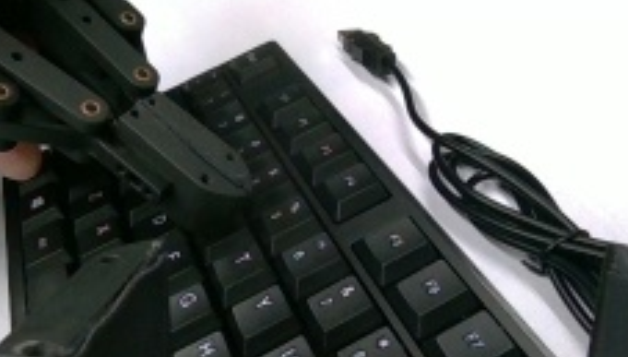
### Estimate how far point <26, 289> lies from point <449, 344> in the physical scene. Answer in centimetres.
They're about 13.9 cm apart.

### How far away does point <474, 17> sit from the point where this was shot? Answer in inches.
It's roughly 10.9 in from the lens.

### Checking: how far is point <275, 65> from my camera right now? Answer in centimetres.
It's roughly 25.1 cm from the lens.

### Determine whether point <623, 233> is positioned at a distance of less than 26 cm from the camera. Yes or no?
Yes.

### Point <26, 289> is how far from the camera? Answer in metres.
Approximately 0.195 m.

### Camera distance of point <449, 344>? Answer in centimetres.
Around 13.6 cm.

